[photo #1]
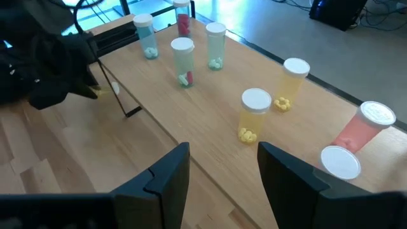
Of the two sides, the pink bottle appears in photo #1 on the right.
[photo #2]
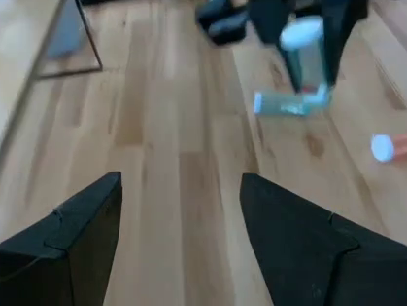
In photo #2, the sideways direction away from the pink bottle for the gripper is left.
